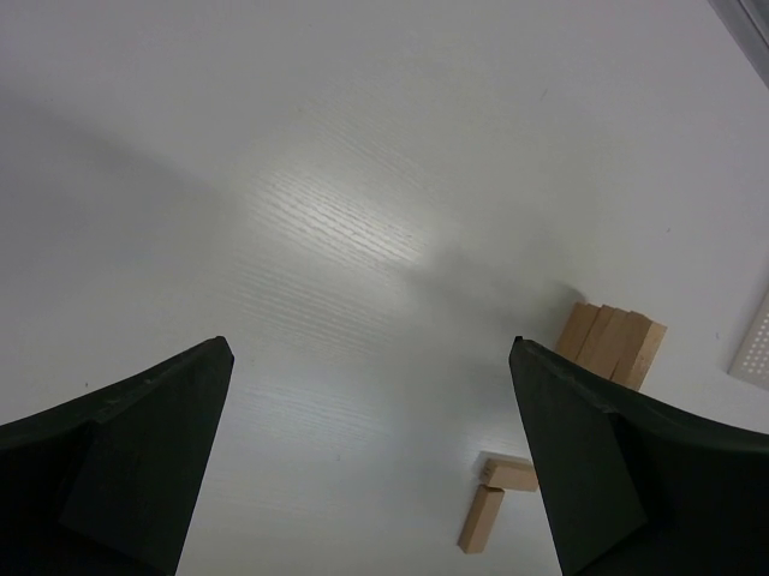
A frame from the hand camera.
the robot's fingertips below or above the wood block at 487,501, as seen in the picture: above
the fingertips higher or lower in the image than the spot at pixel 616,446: higher
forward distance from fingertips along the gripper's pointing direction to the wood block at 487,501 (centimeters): 6.1
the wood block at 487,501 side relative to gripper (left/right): right
